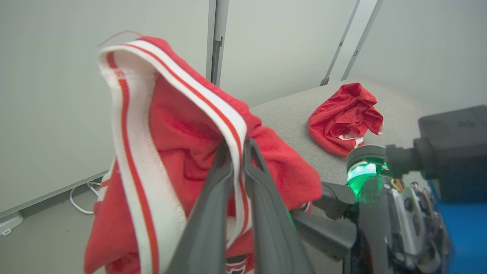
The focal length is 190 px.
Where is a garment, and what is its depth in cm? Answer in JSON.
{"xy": [340, 121], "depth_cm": 43.8}
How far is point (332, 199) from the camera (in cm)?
13.5
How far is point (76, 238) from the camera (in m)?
0.53
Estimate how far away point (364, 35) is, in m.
1.22
